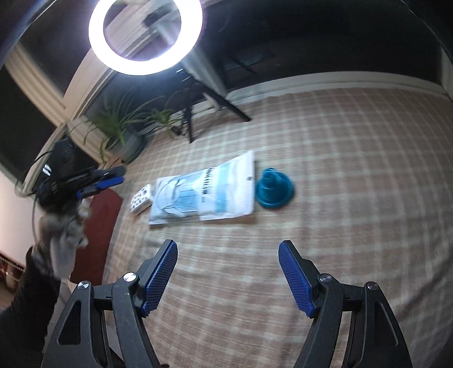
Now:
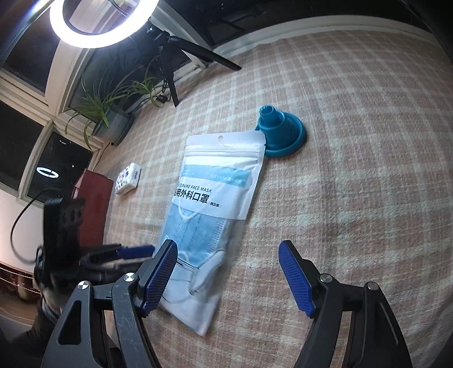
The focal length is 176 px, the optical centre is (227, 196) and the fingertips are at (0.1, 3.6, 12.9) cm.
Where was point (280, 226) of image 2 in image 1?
[268, 255]
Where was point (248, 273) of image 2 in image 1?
[243, 286]
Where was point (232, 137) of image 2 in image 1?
[239, 186]
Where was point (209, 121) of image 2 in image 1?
[221, 166]
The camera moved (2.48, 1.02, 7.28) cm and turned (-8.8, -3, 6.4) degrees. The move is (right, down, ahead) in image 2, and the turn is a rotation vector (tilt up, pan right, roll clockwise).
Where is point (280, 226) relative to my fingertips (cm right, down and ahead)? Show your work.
In image 1: (268, 255)
Lens distortion: small
With the camera's turn undone = (268, 255) rotated by (8.8, 3, -6.4) degrees = (281, 222)
Parallax in y = 222 - 226 = -4 px, too small to triangulate
Depth ≈ 16.1 cm
Right of the camera ≈ 5.1 cm
Down from the camera ≈ 2.8 cm
From the fingertips = (right, down, depth) - fingertips = (5.1, 2.8, 16.1) - (0.1, 3.6, 12.9) = (5.0, -0.8, 3.2) cm
Between the fingers? no
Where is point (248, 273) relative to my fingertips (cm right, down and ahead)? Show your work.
In image 1: (243, 286)
Lens distortion: too large to triangulate
Depth ≈ 16.1 cm
Right of the camera ≈ 2.1 cm
Down from the camera ≈ 7.5 cm
From the fingertips = (right, down, depth) - fingertips = (2.1, 7.5, 16.1) - (0.1, 3.6, 12.9) = (2.0, 3.9, 3.2) cm
Between the fingers? no
